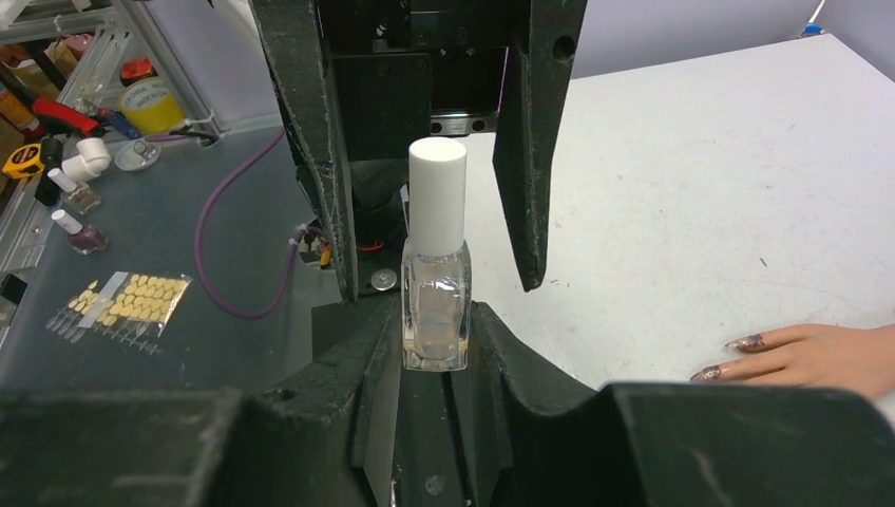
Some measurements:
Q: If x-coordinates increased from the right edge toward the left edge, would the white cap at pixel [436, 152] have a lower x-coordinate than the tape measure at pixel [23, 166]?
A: yes
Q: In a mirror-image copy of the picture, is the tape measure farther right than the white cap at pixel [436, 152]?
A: yes
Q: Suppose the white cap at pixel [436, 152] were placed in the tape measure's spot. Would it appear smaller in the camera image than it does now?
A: yes
